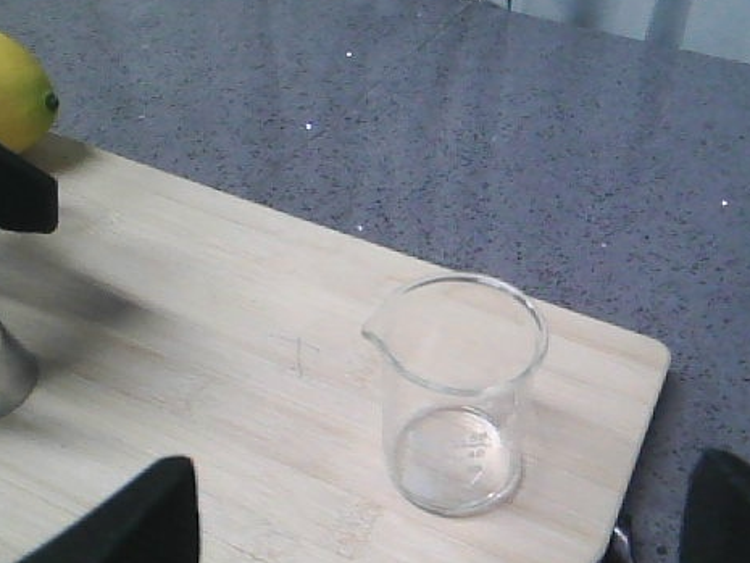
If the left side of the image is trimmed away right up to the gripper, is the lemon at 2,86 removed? yes
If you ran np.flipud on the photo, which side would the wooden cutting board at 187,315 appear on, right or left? left
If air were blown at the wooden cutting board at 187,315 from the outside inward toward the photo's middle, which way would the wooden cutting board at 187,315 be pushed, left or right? right
